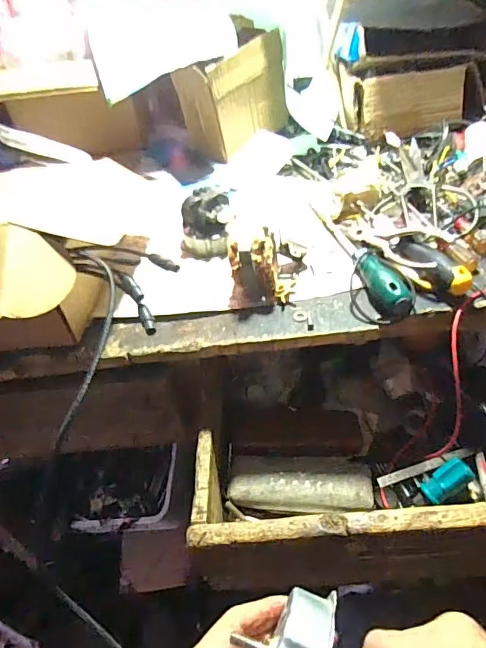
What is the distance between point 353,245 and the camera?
1.727 feet

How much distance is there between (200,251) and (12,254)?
0.23 metres

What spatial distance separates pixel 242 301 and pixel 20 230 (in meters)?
0.22

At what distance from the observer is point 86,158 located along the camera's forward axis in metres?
0.74

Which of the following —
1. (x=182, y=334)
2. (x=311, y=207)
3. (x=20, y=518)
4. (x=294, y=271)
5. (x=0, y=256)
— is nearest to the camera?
(x=0, y=256)

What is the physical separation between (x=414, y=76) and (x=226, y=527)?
2.023 ft

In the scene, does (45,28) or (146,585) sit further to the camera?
(146,585)

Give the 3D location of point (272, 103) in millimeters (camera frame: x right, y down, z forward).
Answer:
(47, -345, 715)

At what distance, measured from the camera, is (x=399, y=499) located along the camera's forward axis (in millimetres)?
490

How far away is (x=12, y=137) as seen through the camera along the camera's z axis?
69.1cm

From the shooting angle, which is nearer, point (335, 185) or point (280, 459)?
point (280, 459)

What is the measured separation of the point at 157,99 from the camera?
34.14 inches

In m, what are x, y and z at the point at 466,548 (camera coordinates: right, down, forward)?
(0.433, 0.435, 0.887)

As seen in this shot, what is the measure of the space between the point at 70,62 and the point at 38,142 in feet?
0.52

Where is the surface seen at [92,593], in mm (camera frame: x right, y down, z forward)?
(-290, 521, 883)

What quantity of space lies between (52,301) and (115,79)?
1.385ft

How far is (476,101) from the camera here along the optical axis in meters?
0.64

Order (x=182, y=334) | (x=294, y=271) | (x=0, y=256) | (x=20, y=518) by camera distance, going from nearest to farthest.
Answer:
(x=0, y=256)
(x=182, y=334)
(x=294, y=271)
(x=20, y=518)

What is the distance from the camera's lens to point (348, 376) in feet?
1.89

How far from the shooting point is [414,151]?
0.61 meters

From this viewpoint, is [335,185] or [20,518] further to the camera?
[20,518]

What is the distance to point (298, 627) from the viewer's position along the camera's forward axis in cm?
25.1

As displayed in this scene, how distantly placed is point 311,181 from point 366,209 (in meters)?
0.12
